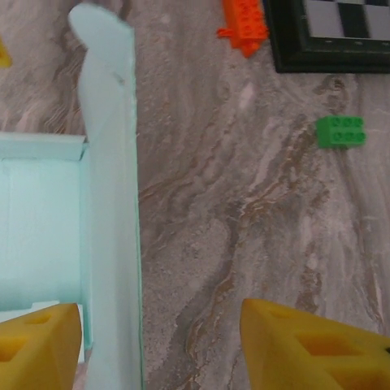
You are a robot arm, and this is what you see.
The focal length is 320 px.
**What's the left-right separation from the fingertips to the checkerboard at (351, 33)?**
Right: 207 millimetres.

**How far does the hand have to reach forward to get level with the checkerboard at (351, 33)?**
305 millimetres.

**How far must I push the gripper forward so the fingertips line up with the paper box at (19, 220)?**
153 millimetres.

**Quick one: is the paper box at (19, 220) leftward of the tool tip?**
Yes.

